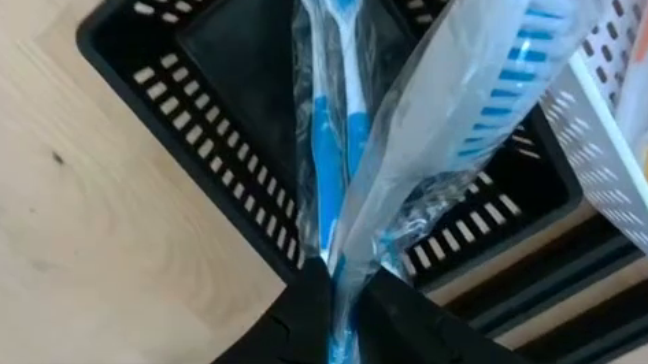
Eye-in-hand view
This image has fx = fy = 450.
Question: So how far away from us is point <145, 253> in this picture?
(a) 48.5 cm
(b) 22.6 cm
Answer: b

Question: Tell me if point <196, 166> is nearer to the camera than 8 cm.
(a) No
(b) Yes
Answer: a

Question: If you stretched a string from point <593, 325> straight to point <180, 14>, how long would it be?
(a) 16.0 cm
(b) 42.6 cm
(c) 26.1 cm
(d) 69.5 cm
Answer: c

